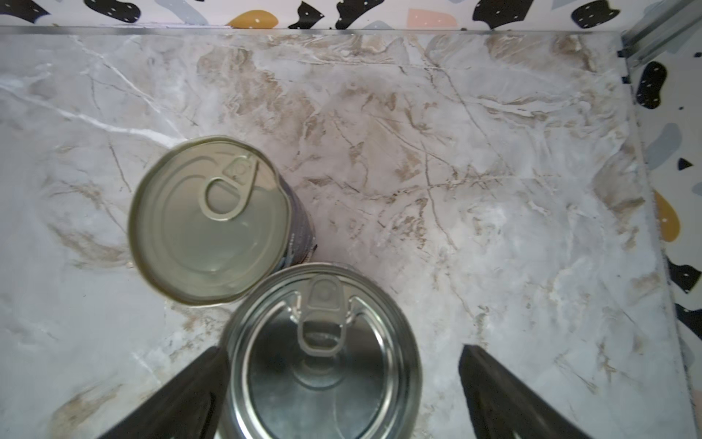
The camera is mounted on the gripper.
**Question:** how far to the plastic-lidded can at (220, 224) from the fingertips
**Answer:** approx. 0.078 m

